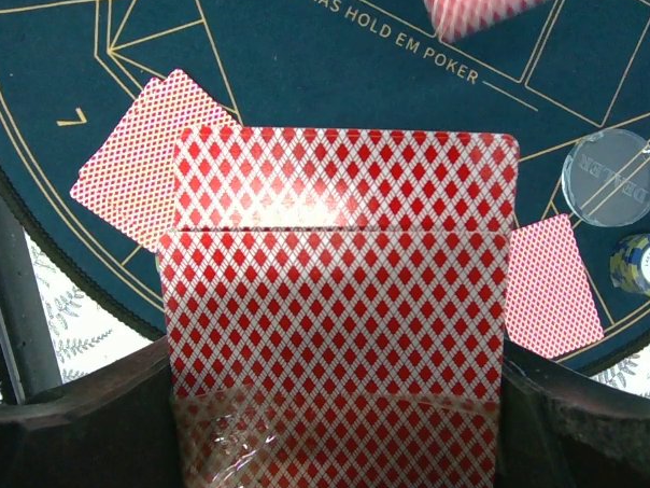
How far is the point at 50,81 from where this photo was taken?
11.07 inches

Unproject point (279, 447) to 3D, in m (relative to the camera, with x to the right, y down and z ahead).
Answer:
(-0.009, 0.039, 0.089)

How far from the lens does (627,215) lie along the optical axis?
11.66 inches

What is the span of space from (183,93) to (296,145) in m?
0.229

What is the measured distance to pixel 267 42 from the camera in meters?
0.289

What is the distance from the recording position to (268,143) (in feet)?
0.278

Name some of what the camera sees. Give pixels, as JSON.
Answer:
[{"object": "clear dealer button", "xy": [612, 173]}]

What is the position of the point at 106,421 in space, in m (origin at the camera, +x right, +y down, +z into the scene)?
(-0.032, 0.026, 0.067)

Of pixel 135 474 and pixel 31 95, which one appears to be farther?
pixel 31 95

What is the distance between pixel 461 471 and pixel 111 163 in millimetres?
266

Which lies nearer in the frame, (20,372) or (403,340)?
(403,340)

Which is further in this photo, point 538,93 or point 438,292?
point 538,93

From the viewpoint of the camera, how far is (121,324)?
28.8cm

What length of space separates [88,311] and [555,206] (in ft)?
0.997

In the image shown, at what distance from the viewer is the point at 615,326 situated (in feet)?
0.996

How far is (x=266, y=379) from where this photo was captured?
0.088m

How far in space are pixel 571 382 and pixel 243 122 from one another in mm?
249

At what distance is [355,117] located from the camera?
0.292 m
